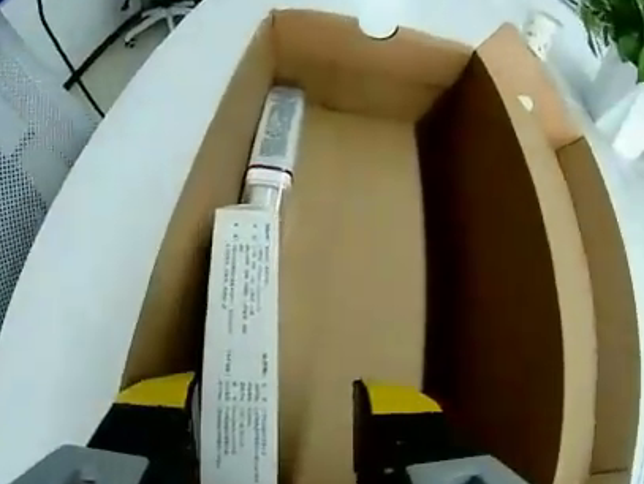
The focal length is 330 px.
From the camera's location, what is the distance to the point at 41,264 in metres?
0.17

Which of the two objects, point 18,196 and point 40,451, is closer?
point 40,451

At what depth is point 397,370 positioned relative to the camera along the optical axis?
18.0 centimetres

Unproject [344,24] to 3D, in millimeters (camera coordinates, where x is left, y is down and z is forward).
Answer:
(-20, -148, 194)

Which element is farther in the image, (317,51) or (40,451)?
(317,51)

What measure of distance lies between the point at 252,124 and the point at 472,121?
0.15 m

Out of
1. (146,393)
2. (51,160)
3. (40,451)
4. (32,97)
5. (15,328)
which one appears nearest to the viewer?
(146,393)

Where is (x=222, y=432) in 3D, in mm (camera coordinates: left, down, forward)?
(30, 62, 92)

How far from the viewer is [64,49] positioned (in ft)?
3.79

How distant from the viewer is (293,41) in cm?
20.8

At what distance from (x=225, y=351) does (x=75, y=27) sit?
2024mm

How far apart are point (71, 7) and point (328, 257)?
6.435 feet

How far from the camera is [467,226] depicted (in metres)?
0.19

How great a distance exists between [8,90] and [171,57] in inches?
7.06

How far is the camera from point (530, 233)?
137mm

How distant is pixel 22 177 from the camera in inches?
7.18

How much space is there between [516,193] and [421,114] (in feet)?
0.45

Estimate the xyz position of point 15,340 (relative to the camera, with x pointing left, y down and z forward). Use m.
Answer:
(0.198, 0.071, 0.143)

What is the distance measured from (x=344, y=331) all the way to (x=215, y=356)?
95mm

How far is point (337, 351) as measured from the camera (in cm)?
17.9

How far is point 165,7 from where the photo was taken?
1494 millimetres

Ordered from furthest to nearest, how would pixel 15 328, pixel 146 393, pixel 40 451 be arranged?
pixel 15 328 → pixel 40 451 → pixel 146 393
